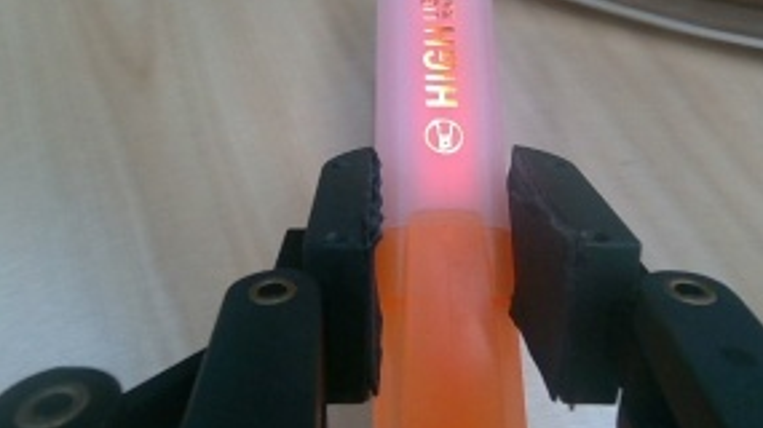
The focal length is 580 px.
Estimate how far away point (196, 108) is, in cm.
15.6
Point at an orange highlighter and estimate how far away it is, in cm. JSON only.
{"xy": [451, 423], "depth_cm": 7.0}
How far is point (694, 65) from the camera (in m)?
0.157
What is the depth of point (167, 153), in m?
0.151
